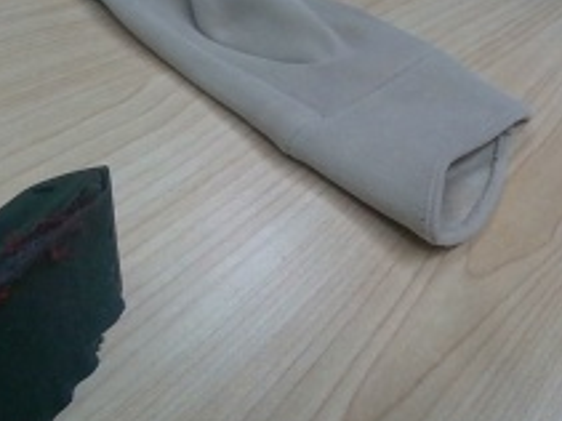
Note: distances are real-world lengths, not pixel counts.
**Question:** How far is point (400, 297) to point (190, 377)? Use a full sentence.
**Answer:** A string stretched from point (400, 297) to point (190, 377) would measure 6 centimeters.

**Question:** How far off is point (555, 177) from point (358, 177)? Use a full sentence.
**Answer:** Measured in 3D, the distance from point (358, 177) to point (555, 177) is 7 centimeters.

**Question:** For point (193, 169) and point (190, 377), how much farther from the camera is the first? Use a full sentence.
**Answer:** Along the optical axis, point (193, 169) is offset behind point (190, 377) by 5 centimeters.

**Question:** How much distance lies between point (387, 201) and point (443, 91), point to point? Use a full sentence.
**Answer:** Point (387, 201) and point (443, 91) are 7 centimeters apart.

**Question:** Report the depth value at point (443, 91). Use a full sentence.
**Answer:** The camera's distance to point (443, 91) comes out to 22 centimeters.

